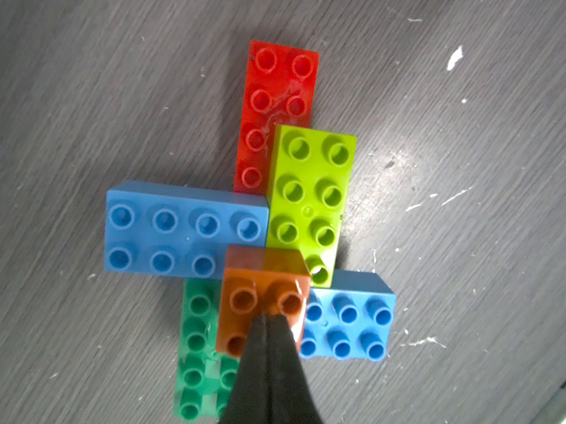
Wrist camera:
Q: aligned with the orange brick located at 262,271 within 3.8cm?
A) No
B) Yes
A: B
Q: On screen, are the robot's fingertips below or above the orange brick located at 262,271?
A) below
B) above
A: A
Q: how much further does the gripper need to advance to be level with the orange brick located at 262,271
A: 0.4in
